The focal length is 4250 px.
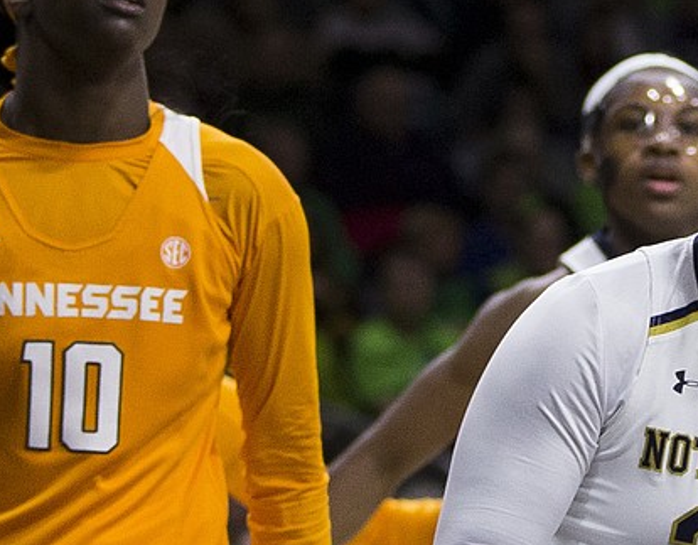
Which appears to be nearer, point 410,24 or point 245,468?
point 245,468

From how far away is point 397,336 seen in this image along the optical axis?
16.8 metres

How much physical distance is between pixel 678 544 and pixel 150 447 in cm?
95

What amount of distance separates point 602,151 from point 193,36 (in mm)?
9048

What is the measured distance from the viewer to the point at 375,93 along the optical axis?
18.7 m

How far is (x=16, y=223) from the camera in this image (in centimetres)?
646

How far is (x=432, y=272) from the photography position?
57.9ft

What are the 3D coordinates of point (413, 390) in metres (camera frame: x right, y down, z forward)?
(0.13, 0.23, 8.36)

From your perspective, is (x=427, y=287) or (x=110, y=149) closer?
(x=110, y=149)

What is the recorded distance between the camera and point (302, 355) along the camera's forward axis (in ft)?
22.2

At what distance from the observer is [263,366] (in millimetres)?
6719

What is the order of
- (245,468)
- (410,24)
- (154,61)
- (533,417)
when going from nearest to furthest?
(533,417)
(245,468)
(154,61)
(410,24)

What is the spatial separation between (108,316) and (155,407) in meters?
0.17

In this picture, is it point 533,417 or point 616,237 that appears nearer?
point 533,417

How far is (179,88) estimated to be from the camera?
826 centimetres

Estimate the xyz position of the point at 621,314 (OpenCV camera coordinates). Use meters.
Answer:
(0.38, 0.06, 6.01)

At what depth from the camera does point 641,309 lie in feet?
19.9

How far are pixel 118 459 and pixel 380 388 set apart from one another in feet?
32.8

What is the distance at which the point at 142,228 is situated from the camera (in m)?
6.53

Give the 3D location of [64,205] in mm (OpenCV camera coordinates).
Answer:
(-435, -103, 6528)

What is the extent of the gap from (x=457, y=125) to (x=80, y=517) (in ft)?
44.7

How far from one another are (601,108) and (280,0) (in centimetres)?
1108

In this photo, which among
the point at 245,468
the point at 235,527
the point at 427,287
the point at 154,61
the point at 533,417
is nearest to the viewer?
the point at 533,417
